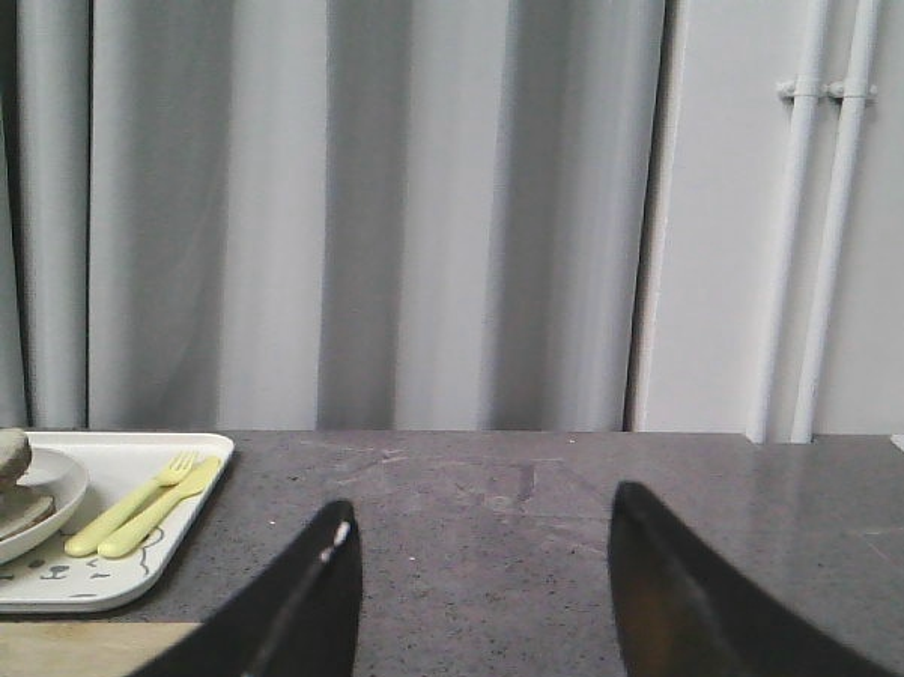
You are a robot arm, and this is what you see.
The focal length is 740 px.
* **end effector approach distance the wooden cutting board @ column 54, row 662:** 20 cm
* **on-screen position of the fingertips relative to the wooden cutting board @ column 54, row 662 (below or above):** Above
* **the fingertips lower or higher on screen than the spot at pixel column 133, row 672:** Higher
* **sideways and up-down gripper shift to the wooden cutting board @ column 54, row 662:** Left 22 cm / down 21 cm
